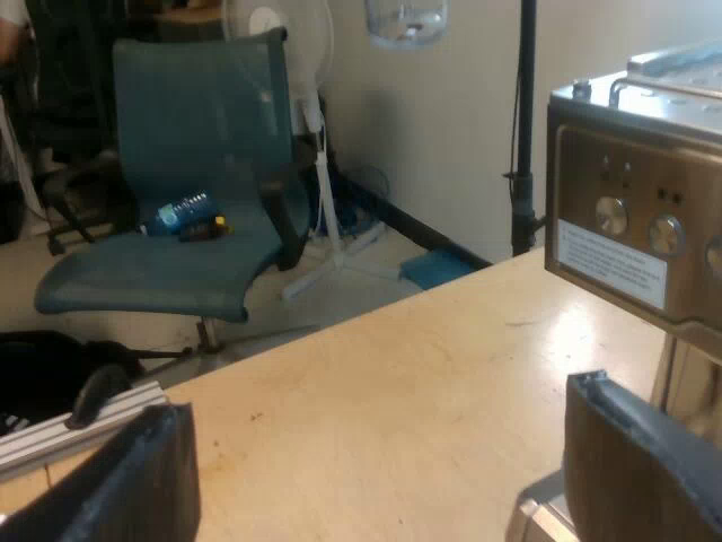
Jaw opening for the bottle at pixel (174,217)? 0.065 meters
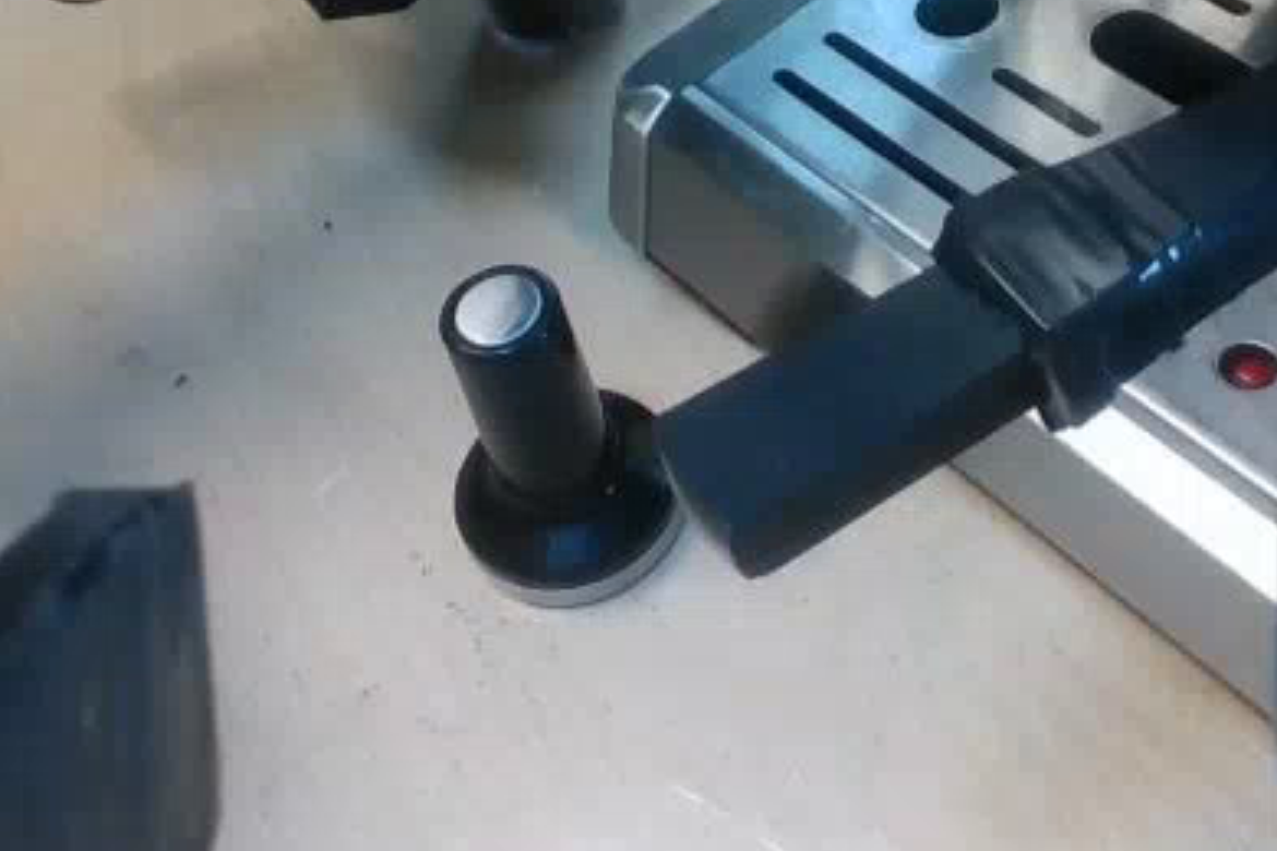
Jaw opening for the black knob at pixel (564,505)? 0.040 meters
